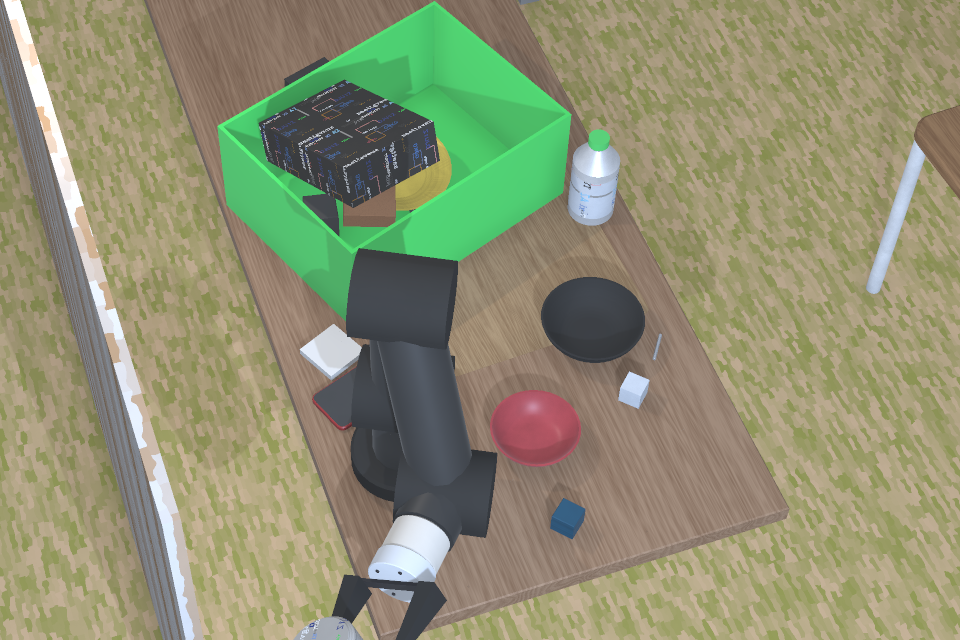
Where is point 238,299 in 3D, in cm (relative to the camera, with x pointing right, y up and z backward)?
(-46.6, 4.0, -352.3)

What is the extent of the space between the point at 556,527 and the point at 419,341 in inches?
15.29

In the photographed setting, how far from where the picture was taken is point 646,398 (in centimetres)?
251.1

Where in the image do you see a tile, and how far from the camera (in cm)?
[331,352], 252.8 cm

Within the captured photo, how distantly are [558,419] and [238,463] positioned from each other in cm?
99.8

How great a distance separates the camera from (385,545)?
219.4cm

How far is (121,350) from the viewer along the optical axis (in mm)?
2019

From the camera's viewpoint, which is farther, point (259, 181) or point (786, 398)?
point (786, 398)

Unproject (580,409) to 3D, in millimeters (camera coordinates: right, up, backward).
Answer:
(137, -122, -2497)

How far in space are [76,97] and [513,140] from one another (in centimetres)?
141.5

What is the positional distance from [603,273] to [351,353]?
15.39 inches

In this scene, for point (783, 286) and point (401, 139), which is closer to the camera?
point (401, 139)

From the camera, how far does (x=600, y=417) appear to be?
2490 mm

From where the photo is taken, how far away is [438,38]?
9.072ft

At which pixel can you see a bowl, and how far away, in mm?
(535,428), 2471 mm

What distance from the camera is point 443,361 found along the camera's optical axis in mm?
2163

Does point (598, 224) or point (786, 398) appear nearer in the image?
point (598, 224)

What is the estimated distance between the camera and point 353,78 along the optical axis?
2.700 metres

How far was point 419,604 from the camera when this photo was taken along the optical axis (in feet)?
6.998
